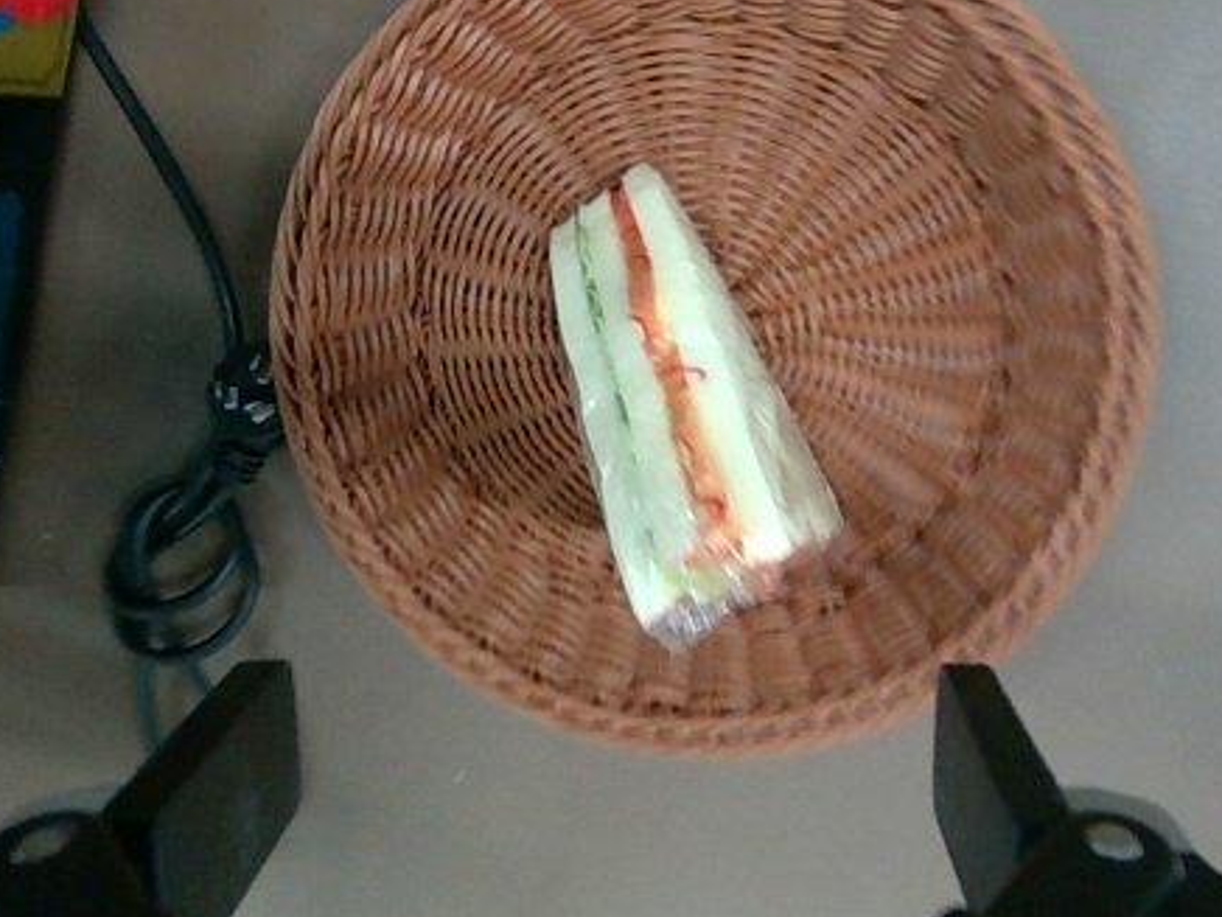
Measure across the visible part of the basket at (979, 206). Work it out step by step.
Physical size ≈ 29.1 cm
Opposite edges: (270, 319), (1156, 319)
Size in pixels = 1156 − 270 = 886 px
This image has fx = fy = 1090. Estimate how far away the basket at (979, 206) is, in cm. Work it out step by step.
Depth = focal length × physical size ÷ size in pixels = 1090 × 29.1 ÷ 886 = 35.8 cm
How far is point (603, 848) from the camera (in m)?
0.455
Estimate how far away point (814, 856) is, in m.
0.448
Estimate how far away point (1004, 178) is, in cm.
36.9
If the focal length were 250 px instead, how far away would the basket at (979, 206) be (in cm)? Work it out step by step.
Depth = focal length × physical size ÷ size in pixels = 250 × 29.1 ÷ 886 = 8.2 cm
